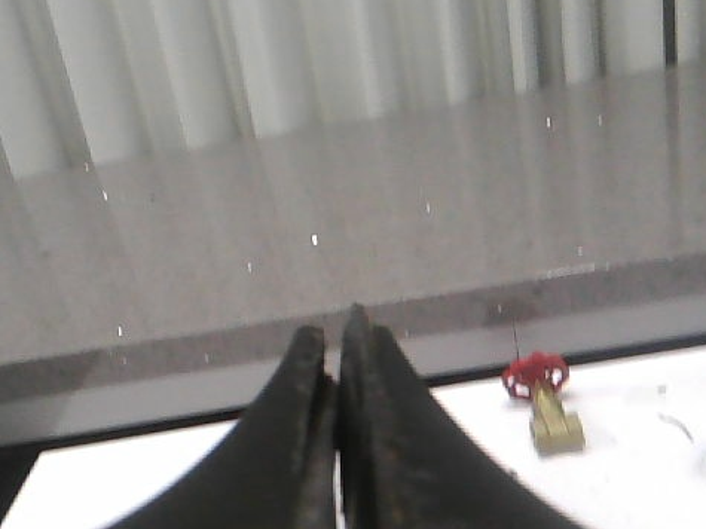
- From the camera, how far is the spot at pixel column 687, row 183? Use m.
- approx. 0.708 meters
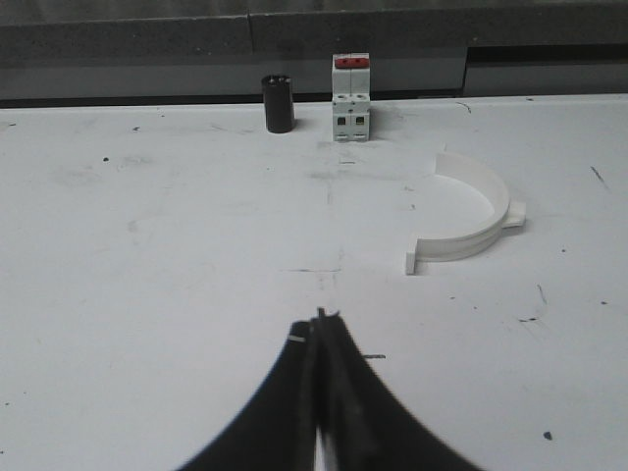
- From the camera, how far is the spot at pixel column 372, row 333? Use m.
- approx. 0.289 meters
